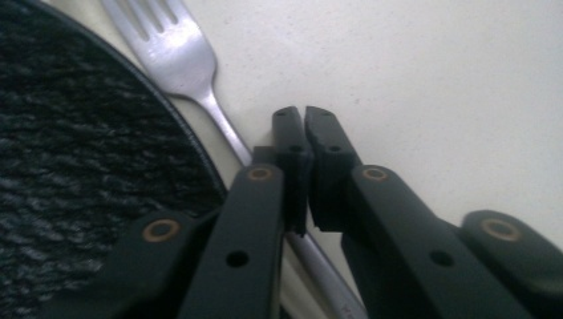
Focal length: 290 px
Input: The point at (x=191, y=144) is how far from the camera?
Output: 8.6 cm
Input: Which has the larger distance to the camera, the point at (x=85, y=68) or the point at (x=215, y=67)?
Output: the point at (x=215, y=67)
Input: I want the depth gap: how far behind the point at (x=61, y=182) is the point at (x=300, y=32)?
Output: 2.3 cm
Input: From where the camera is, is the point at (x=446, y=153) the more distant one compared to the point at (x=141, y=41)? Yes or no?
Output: yes
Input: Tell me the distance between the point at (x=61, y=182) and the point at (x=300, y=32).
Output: 9.8 cm
